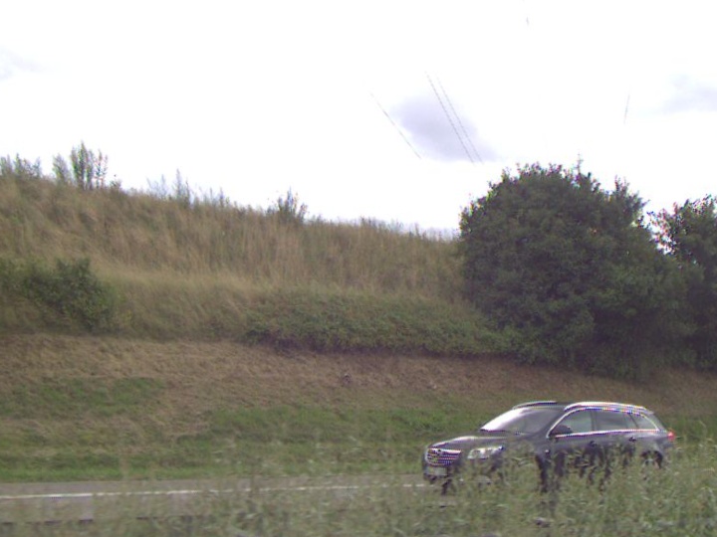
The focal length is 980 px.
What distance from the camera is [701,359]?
33.9m

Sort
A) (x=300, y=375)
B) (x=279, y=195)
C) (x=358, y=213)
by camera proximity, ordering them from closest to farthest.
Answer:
(x=300, y=375) → (x=279, y=195) → (x=358, y=213)

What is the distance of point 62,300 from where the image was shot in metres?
21.9

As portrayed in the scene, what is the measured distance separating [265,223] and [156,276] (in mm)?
9028

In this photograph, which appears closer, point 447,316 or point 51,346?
point 51,346

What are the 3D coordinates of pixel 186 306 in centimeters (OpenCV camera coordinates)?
(-427, 92, 2413)

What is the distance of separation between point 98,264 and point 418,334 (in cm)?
889

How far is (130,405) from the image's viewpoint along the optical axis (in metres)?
20.1

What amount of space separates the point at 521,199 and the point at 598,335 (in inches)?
190

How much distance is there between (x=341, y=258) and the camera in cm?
3386

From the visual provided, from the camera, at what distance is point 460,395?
1026 inches

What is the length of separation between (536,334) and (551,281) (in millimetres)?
1822

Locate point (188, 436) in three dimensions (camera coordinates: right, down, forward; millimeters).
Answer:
(-3532, 3336, 19969)

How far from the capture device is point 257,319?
24.7m

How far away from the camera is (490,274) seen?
3073cm

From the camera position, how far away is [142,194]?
31.9 meters

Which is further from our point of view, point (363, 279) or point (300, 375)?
point (363, 279)

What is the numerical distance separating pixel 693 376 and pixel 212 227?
653 inches

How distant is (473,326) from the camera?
29068 millimetres

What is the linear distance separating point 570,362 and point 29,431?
17.5m

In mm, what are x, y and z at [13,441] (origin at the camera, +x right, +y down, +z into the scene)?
(-6510, 3092, 17889)

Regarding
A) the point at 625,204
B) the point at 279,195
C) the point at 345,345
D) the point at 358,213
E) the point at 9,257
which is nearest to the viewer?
the point at 9,257
